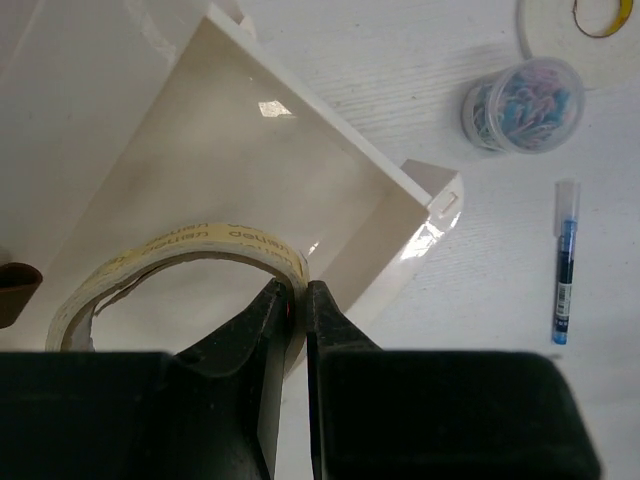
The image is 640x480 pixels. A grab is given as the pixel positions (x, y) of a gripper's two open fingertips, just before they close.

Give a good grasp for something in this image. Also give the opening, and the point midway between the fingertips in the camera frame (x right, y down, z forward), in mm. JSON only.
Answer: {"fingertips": [[513, 48], [515, 167]], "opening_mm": 81, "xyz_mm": [144, -95, 278]}

